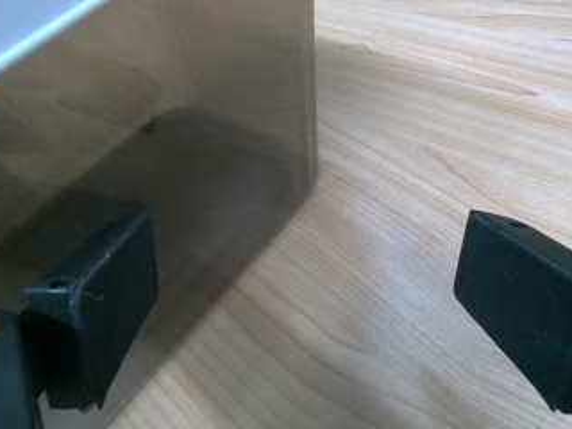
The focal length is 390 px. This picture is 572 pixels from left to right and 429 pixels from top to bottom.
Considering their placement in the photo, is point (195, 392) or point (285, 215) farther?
point (285, 215)

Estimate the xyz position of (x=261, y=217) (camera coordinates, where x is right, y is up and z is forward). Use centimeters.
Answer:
(-1.1, -0.1, 17.5)

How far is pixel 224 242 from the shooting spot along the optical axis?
0.558ft

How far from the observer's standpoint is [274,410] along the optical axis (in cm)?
13.1

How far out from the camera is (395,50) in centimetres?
23.7

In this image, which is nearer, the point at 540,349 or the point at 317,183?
the point at 540,349

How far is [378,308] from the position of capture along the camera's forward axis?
146 mm

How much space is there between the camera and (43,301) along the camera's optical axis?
0.199 ft

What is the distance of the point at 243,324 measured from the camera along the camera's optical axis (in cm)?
15.1

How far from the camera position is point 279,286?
15.8 cm

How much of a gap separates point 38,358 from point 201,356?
89mm

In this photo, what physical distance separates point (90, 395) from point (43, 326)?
15mm

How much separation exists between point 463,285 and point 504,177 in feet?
0.308

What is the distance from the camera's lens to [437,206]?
0.548 feet

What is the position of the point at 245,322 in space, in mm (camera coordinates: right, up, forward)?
(-16, -42, 151)

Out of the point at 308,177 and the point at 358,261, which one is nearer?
the point at 358,261

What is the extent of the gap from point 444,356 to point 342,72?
168 mm
